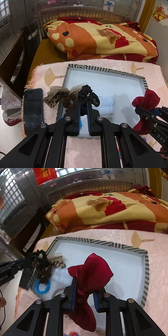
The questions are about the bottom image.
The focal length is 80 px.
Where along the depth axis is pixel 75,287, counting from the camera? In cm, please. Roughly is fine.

About 9 centimeters.

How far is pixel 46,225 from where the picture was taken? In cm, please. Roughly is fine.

Around 64 centimeters.

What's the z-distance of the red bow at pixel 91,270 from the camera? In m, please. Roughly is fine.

0.09 meters from the camera.

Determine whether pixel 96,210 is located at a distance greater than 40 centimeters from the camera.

no

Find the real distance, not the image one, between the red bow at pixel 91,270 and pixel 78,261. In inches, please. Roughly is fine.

Best guess: 7 inches.

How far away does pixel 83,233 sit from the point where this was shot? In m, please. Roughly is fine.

Approximately 0.29 meters.

